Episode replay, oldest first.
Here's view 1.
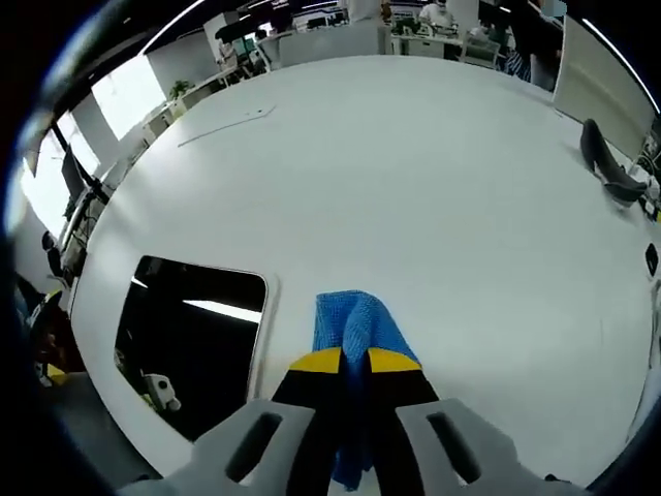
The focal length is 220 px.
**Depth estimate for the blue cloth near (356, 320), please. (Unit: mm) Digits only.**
107

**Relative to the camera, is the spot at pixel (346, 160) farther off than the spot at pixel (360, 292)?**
Yes.

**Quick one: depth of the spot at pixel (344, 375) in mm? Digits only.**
88

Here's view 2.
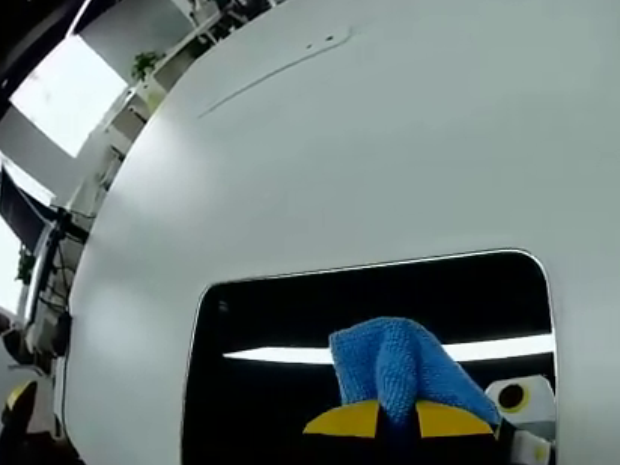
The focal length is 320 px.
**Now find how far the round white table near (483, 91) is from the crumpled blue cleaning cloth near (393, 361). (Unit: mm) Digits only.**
199

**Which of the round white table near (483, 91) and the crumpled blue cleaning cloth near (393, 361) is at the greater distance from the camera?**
round white table

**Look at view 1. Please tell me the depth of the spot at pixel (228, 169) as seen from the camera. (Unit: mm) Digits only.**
249

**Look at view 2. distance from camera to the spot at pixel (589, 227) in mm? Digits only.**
109

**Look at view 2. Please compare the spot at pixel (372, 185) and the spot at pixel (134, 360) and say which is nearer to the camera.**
spot at pixel (372, 185)

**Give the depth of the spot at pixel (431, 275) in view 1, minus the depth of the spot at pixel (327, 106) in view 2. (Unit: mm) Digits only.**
-141

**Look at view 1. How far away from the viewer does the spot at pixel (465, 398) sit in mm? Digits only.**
97

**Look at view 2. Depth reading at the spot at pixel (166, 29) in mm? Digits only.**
3279

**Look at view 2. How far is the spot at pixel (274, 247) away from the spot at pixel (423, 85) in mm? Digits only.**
172

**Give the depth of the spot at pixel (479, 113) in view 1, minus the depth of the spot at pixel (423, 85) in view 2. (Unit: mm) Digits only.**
39

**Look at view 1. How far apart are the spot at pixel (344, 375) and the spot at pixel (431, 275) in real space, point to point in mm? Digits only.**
89

